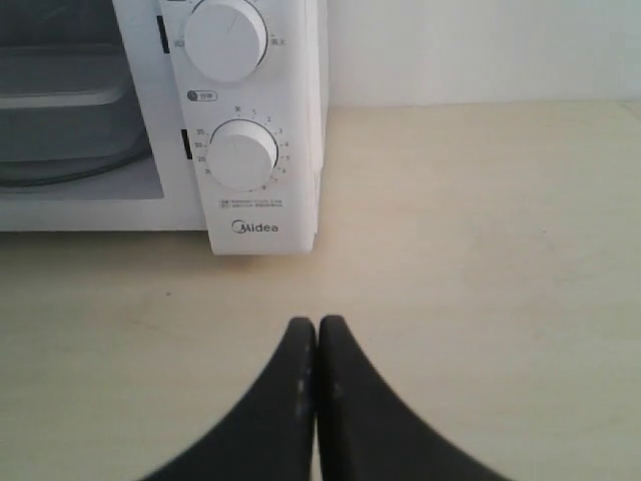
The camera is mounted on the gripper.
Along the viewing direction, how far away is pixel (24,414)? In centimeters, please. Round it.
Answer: 32 cm
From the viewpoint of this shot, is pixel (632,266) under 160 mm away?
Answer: No
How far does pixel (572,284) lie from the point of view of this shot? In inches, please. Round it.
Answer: 15 in
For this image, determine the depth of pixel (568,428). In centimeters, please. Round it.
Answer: 29 cm
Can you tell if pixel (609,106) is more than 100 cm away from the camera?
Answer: No
